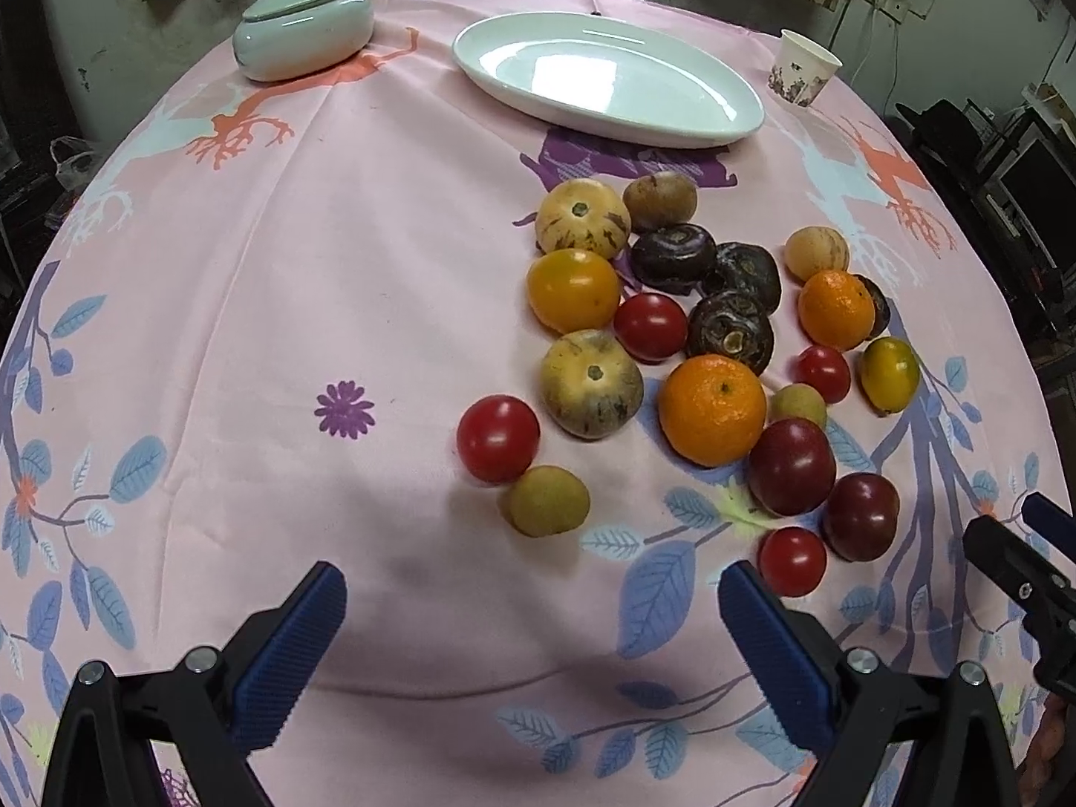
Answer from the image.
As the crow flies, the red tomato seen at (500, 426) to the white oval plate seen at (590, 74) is 34.1 cm.
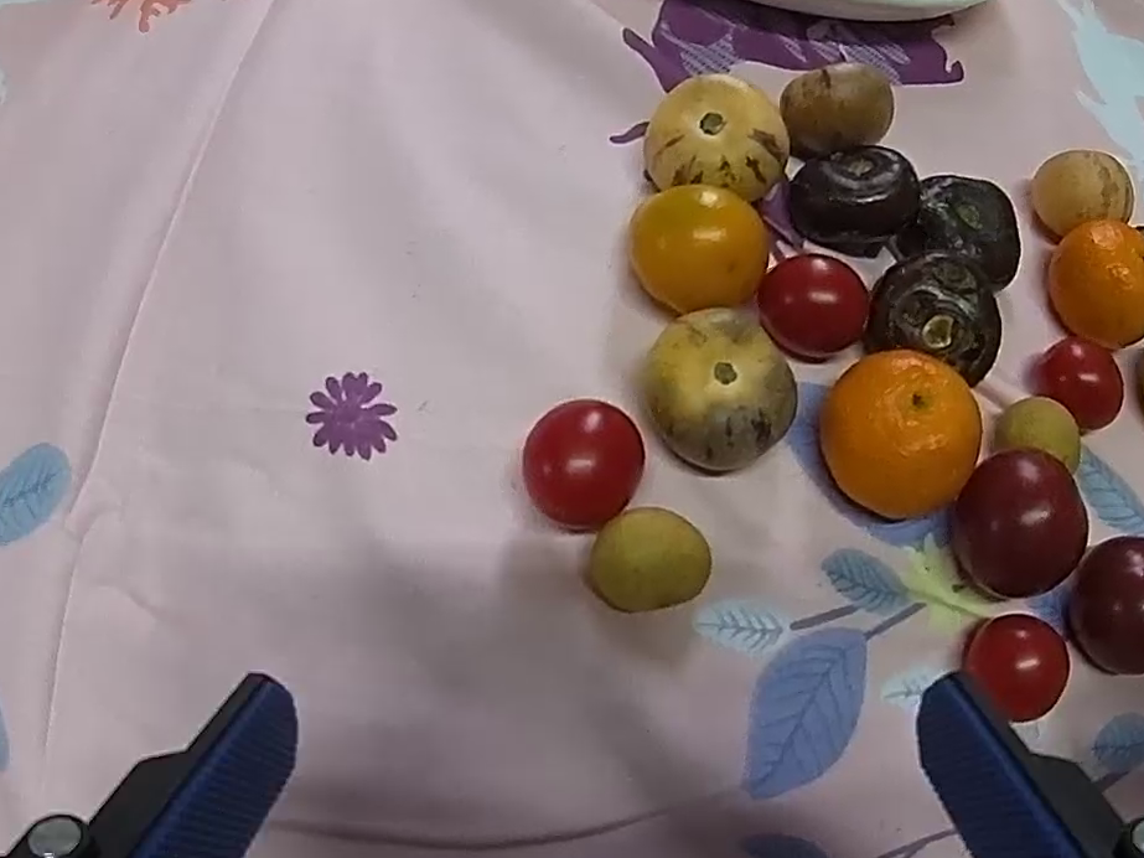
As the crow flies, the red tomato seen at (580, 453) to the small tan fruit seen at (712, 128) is 11.4 cm.
